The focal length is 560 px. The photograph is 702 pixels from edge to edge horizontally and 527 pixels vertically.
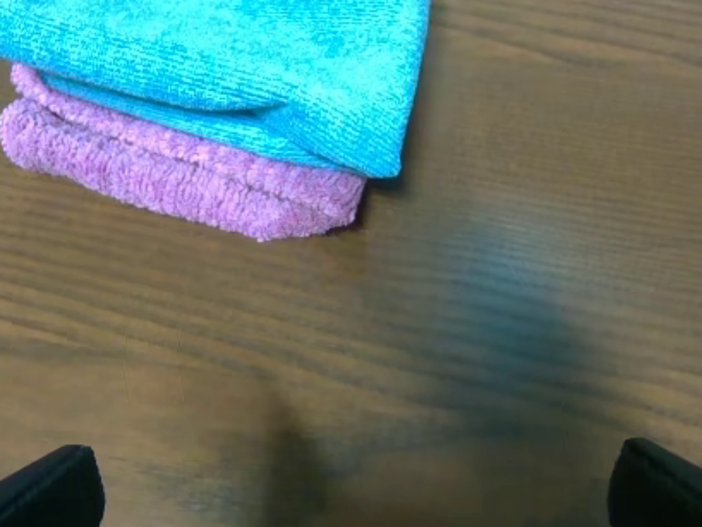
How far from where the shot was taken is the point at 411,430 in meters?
0.18

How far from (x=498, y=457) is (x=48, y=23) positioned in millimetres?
205

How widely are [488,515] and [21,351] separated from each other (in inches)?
6.73

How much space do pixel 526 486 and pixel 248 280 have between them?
0.12 metres

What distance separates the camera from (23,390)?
192 mm

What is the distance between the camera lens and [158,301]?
20.9 cm

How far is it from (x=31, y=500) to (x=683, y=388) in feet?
0.64

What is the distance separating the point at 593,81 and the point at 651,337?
5.19 inches

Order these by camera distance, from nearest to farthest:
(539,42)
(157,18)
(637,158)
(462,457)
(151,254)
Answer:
(462,457) → (157,18) → (151,254) → (637,158) → (539,42)

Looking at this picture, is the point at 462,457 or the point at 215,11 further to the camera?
the point at 215,11

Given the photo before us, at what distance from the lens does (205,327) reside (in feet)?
0.67

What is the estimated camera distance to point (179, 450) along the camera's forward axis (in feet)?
0.59

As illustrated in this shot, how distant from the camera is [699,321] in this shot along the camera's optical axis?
7.96 inches

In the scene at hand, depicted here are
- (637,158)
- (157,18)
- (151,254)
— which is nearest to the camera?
(157,18)

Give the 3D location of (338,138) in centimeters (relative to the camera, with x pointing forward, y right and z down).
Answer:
(18.8, -0.4, -4.2)

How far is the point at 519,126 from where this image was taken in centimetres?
25.2

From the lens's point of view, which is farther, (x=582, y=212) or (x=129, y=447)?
(x=582, y=212)

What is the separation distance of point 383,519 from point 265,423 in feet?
0.16

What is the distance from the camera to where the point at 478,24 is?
29.0 centimetres

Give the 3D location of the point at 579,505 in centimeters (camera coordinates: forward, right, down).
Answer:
(17.1, 7.1, 7.5)

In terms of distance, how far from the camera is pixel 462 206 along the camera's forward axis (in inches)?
9.04

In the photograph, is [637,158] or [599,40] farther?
[599,40]

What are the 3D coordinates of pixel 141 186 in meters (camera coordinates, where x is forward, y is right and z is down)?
(0.219, -0.083, -0.030)
